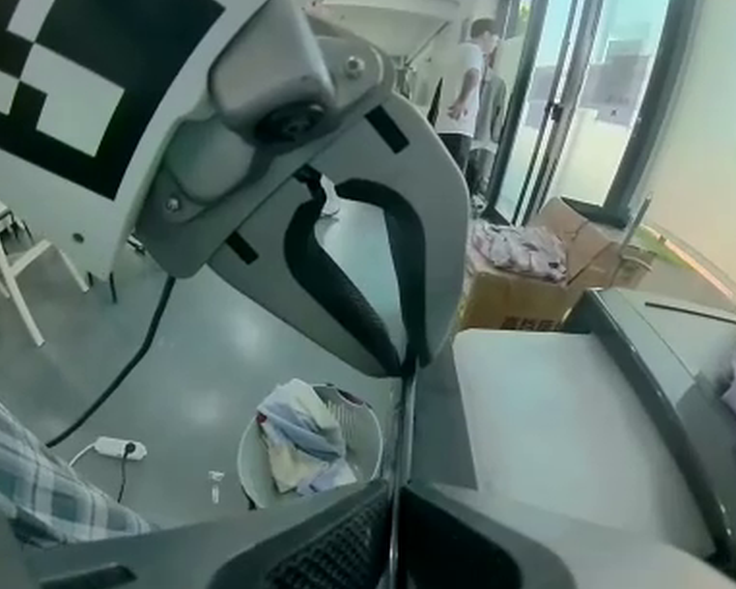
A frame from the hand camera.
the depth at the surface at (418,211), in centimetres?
10.3
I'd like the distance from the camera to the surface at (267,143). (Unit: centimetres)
7.4
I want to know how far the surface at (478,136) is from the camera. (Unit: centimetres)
263.5
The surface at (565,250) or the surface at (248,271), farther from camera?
surface at (565,250)
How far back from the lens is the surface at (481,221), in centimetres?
290.3
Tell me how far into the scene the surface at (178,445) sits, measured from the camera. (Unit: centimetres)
85.3
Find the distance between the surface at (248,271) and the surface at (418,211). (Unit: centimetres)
6.9
